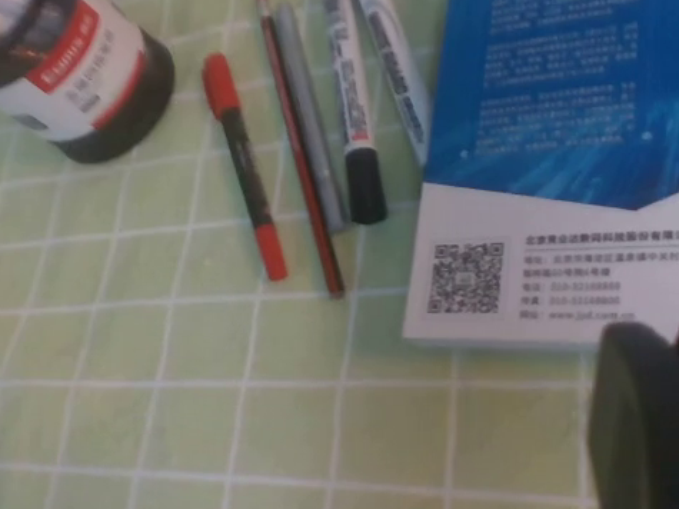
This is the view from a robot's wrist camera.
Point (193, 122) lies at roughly 449 millimeters from the camera.
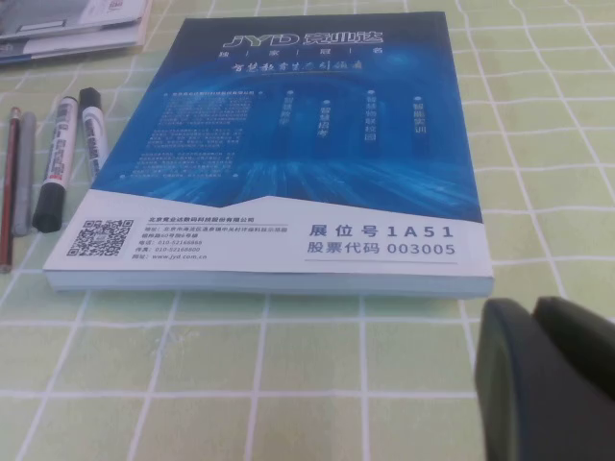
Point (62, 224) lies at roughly 353 millimeters from the camera.
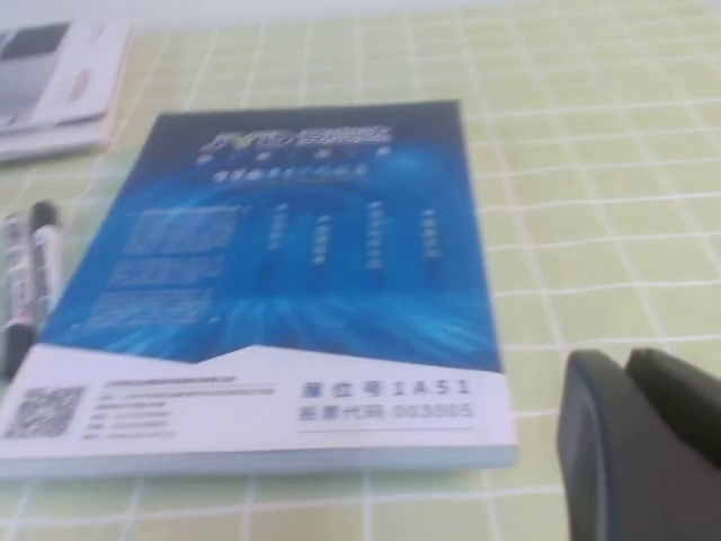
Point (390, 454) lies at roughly 261 millimeters from the camera.
